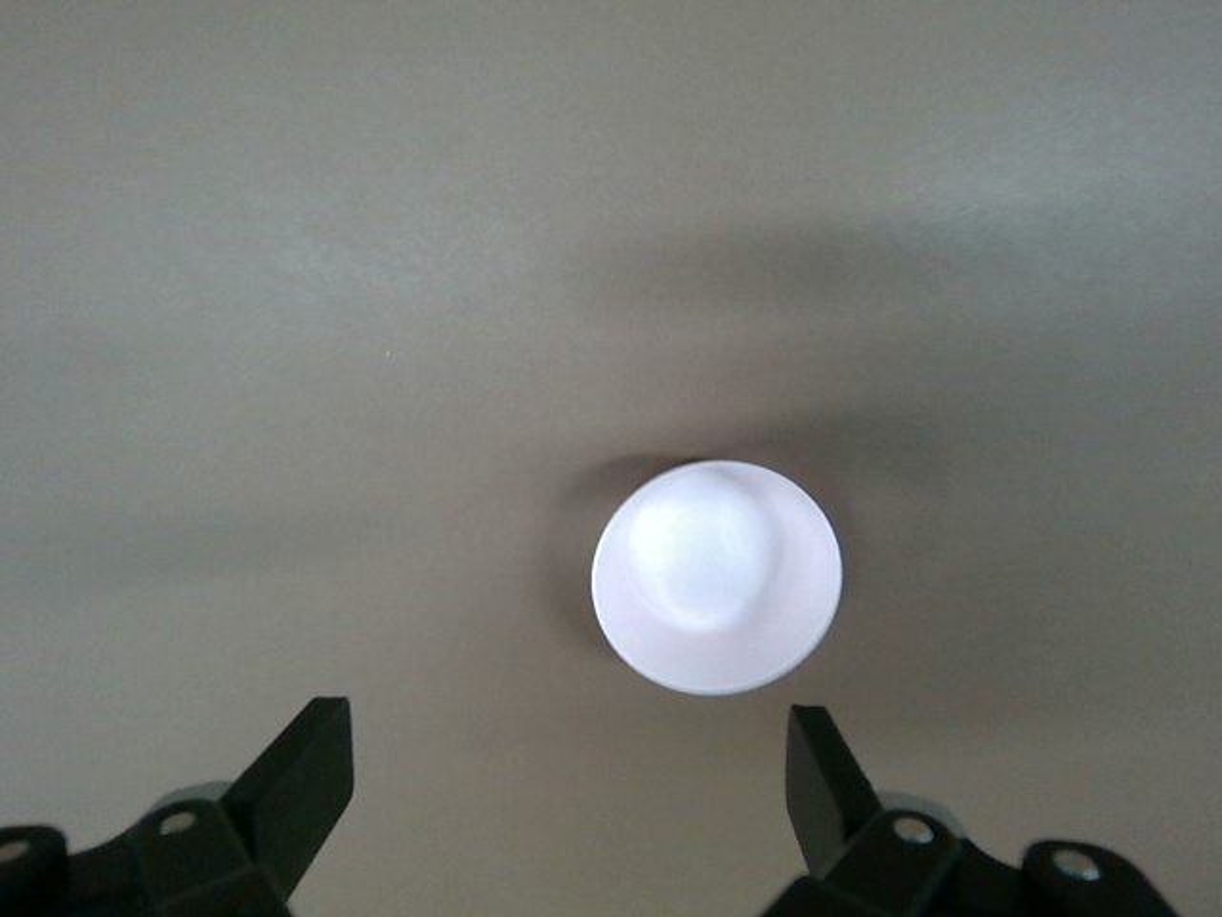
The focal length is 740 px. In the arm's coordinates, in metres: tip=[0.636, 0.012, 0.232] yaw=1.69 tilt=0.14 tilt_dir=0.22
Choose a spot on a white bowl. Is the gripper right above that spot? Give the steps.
White bowl: pixel (715, 581)
Going straight down, the gripper lands at: (590, 489)
Error right in the picture: about 0.065 m
Error up in the picture: about -0.053 m
Picture right, in the arm's axes = (cos(yaw), sin(yaw)) = (cos(1.69), sin(1.69)) = (-0.119, 0.993)
Picture up, in the arm's axes = (-sin(yaw), cos(yaw)) = (-0.993, -0.119)
Move = error right * picture right + error up * picture up = 0.065 * (-0.119, 0.993) + (-0.053) * (-0.993, -0.119) = (0.045, 0.071) m
New position = tip + move = (0.636, 0.012) + (0.045, 0.071) = (0.681, 0.083) m
Length of the move = sqrt(0.045^2 + 0.071^2) = 0.084 m
Lined up (within 0.02 m)? 0.084 >= 0.02, so no
